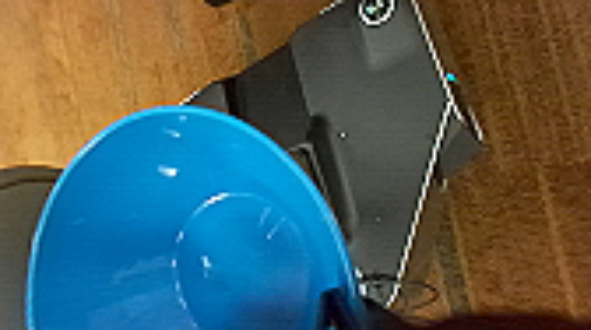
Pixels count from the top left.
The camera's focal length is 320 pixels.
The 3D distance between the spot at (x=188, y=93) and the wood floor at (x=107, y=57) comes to 51.9 cm.
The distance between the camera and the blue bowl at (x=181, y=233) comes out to 20.0 cm.
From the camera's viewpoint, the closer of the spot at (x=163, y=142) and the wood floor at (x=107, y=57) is the spot at (x=163, y=142).
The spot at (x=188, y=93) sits 113.3 cm from the camera.
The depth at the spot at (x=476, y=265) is 73.0 cm.
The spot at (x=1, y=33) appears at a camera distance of 185.5 cm.
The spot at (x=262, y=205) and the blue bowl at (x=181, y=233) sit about 5.9 cm from each other.
